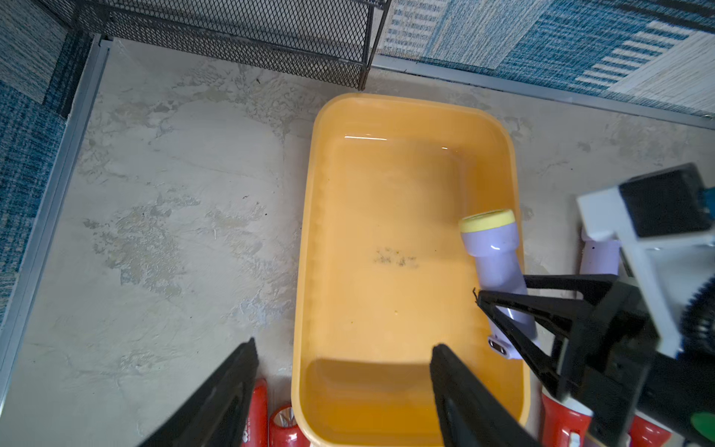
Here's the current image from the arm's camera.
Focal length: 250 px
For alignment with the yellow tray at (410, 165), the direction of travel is right.
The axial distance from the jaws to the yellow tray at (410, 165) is 11.4 in.
